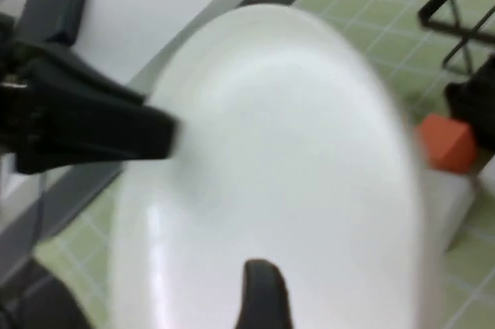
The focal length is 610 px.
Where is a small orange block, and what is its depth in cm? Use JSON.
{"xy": [447, 137], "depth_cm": 46.2}
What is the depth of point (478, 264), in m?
0.412
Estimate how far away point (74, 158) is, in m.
0.280
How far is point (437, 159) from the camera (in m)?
0.458
